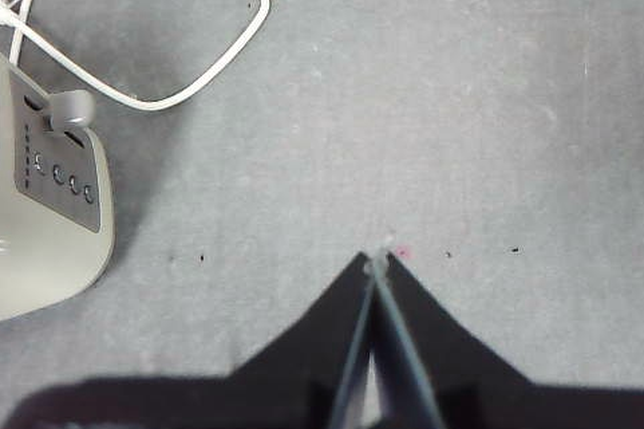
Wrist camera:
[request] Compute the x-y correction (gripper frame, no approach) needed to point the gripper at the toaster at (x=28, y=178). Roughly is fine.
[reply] Left: 21 cm, then down: 8 cm
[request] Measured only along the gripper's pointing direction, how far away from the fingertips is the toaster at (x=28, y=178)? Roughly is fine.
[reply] About 22 cm
